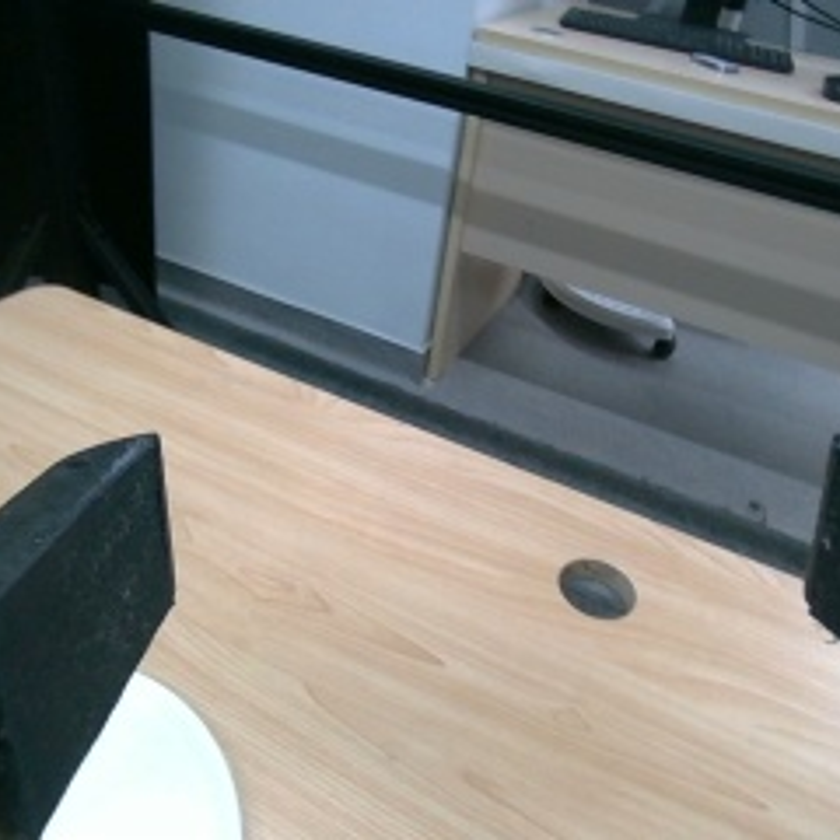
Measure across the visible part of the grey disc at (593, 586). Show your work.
Actual size ≈ 4.9 cm
Endpoints: (560, 570), (632, 606)
Apparent size = sqrt((632 - 560)^2 + (606 - 570)^2) = 80 px
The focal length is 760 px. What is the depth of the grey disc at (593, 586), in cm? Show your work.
Distance from the camera = focal length * actual size / apparent size = 760 * 4.9 / 80 = 46.6 cm
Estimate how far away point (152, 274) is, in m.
1.575
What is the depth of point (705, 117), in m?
1.172
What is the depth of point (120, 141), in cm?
146.1
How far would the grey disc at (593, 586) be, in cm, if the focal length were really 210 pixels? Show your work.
Distance from the camera = focal length * actual size / apparent size = 210 * 4.9 / 80 = 12.9 cm
